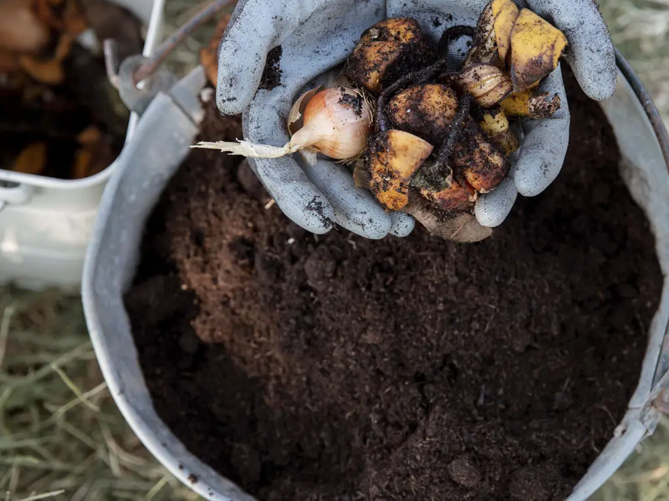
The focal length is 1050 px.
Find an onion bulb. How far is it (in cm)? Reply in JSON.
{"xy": [319, 127], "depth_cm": 46.4}
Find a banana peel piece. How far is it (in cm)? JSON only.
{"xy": [533, 50], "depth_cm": 45.6}
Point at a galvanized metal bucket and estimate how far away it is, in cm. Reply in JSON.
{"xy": [171, 154], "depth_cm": 55.8}
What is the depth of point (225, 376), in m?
0.55
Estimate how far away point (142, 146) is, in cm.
53.7
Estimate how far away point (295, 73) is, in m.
0.51
